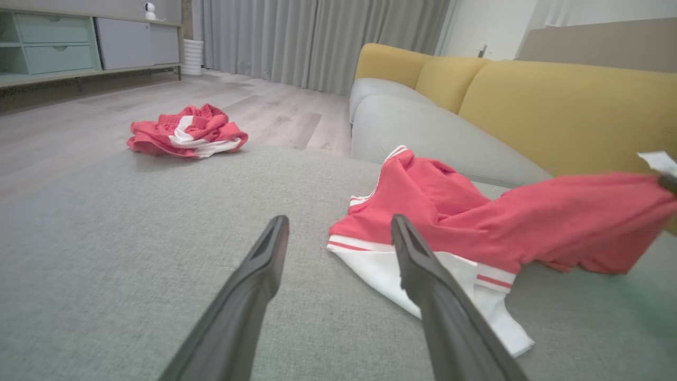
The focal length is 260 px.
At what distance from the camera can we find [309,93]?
326.8 centimetres

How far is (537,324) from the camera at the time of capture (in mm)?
206

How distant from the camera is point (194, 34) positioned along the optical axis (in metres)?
3.10

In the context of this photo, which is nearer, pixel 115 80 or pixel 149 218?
pixel 149 218

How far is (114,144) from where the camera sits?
1.14 m

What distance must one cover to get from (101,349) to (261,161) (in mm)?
280

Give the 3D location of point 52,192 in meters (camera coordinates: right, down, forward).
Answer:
(-0.300, -0.010, 0.255)

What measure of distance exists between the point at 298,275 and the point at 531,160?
1.01 m

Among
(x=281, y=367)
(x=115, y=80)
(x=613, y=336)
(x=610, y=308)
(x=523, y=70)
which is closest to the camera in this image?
(x=281, y=367)

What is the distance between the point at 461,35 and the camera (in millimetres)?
2505

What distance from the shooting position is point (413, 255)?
8.3cm

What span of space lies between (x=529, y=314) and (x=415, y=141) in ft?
1.90

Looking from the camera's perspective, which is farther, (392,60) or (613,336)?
(392,60)

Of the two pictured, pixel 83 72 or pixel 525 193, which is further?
pixel 83 72

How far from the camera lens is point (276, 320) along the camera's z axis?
0.580 feet

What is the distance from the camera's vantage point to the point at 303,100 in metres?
2.77

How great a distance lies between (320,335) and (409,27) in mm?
3892

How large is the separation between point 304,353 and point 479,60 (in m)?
1.90

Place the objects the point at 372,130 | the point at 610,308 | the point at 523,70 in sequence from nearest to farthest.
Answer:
1. the point at 610,308
2. the point at 372,130
3. the point at 523,70

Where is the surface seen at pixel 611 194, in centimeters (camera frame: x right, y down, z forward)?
(23.3, -0.6, 21.0)

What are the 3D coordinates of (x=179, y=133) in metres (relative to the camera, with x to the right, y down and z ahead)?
(-0.220, -0.095, 0.352)

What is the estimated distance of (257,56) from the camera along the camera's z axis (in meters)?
3.43

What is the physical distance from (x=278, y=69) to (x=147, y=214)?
3.77m
